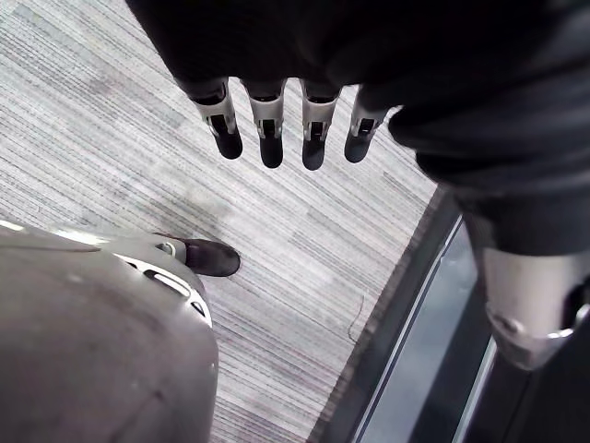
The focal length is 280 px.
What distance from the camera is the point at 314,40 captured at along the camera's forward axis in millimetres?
62

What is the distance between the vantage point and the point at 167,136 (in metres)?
0.532

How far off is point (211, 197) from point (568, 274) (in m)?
0.543

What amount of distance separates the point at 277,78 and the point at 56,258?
0.365ft

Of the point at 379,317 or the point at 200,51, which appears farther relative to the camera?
the point at 379,317

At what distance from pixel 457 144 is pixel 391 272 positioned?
614mm

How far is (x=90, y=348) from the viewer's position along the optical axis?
0.087 meters

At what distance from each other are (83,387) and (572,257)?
0.132m

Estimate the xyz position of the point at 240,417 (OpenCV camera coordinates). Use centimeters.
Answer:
(-12.1, 36.4, 54.2)

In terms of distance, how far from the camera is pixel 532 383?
0.571m

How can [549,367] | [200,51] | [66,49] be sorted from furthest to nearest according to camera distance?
[549,367], [66,49], [200,51]

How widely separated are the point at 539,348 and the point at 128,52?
69.1 cm

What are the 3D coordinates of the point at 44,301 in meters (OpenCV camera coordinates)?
(-0.080, 0.022, 0.086)

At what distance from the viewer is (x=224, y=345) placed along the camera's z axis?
540 millimetres

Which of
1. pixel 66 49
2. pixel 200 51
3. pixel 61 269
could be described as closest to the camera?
pixel 200 51

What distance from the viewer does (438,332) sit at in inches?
20.82

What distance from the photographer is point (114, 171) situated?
508 mm

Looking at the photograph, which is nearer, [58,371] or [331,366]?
[58,371]

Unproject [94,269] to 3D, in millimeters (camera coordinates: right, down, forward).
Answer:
(-94, 18, 126)

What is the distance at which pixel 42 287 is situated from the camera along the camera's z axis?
9.1 cm

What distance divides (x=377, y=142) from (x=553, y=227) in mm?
628

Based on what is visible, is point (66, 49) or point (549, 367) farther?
point (549, 367)

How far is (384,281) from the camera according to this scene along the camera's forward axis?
24.92 inches
